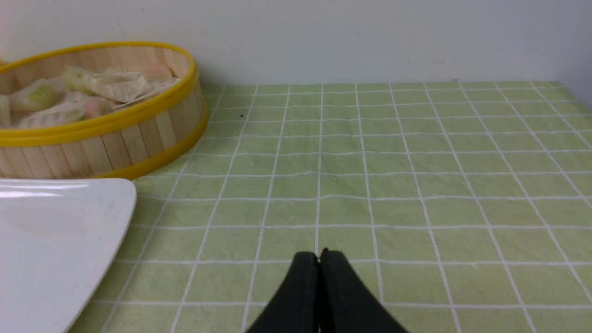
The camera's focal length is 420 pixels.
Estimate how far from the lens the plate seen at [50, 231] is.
As far as I can tell, the plate seen at [50, 231] is 366 mm from the camera.
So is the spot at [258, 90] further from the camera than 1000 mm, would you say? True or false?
false
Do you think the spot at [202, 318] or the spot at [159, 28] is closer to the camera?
In the comparison between the spot at [202, 318] and the spot at [159, 28], the closer to the camera is the spot at [202, 318].
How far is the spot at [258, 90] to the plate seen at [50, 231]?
The distance separating the spot at [258, 90] and the plate seen at [50, 231] is roughly 330 mm.
